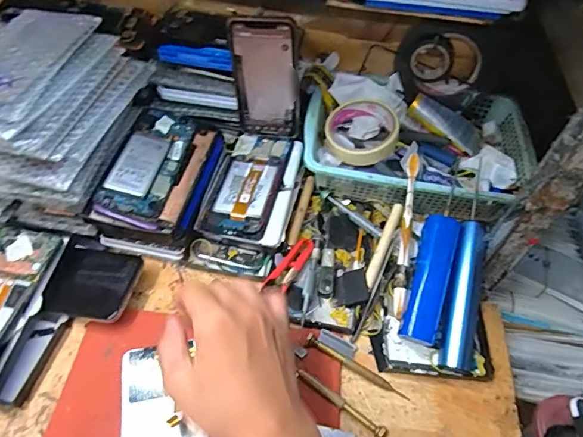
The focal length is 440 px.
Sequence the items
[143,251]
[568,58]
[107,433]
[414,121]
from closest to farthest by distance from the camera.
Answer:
[107,433] < [568,58] < [143,251] < [414,121]

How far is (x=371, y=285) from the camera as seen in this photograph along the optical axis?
0.472 m

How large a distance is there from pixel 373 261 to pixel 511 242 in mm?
137

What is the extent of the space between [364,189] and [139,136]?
0.890ft

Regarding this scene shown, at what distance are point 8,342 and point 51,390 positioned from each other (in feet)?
0.196

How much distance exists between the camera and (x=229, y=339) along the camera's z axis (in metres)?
0.308

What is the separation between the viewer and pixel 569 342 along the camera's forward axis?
544 millimetres

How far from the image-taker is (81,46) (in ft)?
1.511

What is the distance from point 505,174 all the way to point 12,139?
1.722 ft

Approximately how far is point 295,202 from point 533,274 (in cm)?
33.9

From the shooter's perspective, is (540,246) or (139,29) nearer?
(139,29)

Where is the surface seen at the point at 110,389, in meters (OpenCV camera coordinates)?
(-0.167, 0.158, 0.410)

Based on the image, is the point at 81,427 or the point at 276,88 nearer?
the point at 81,427

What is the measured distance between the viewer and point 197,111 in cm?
58.0

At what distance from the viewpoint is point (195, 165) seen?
513mm

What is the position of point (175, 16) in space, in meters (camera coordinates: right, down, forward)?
(-0.142, -0.248, 0.545)

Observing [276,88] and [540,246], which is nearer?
[276,88]

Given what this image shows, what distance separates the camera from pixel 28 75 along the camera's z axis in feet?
1.363

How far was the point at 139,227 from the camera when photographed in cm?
46.4

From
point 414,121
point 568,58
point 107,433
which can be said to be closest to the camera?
point 107,433

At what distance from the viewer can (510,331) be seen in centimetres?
55.3

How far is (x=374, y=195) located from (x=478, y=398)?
243 mm

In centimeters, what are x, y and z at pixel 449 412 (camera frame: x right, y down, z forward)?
(14.9, 18.3, 41.8)
